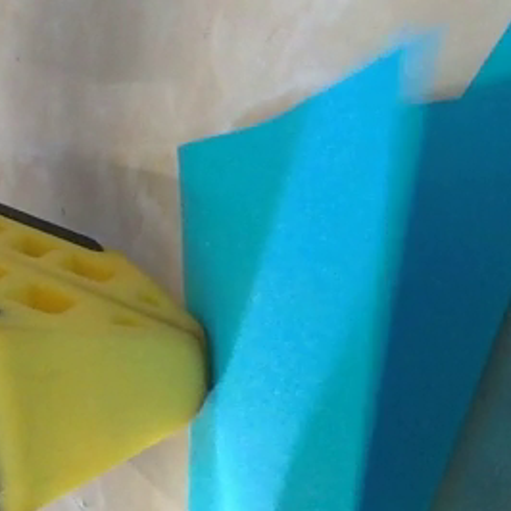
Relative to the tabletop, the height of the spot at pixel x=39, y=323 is 35 mm.
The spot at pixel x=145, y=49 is 0 mm above the tabletop.
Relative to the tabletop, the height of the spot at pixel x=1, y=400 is 43 mm.
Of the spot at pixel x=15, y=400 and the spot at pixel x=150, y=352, the spot at pixel x=150, y=352 is lower.
